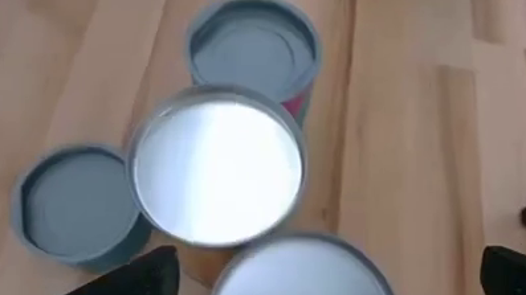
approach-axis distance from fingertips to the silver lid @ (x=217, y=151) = 64 millimetres
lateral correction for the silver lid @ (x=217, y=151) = left: 41 millimetres
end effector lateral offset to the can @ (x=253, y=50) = left: 32 millimetres
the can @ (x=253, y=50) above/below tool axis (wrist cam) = up: 45 millimetres
